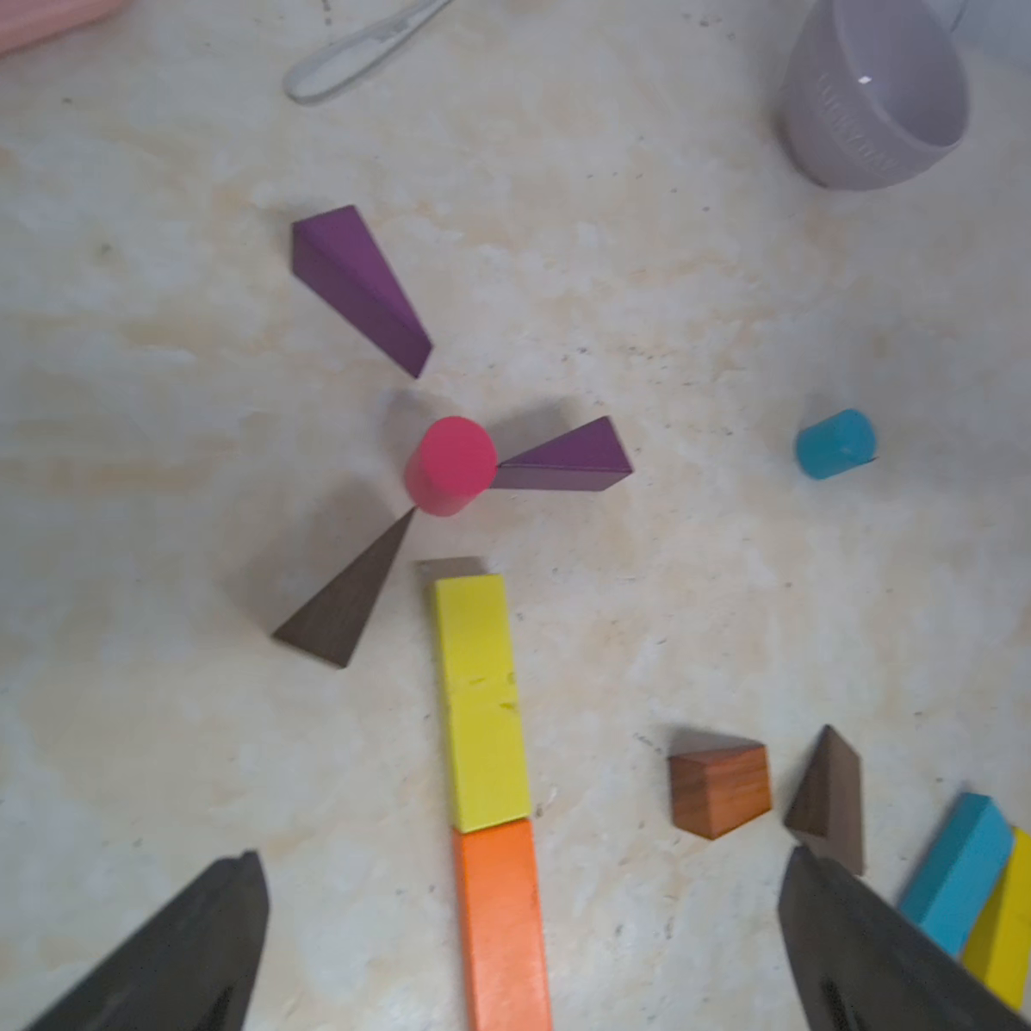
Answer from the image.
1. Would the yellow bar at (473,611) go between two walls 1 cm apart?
No
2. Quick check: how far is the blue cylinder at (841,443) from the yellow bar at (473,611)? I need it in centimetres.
21.5
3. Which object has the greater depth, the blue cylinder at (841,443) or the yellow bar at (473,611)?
blue cylinder
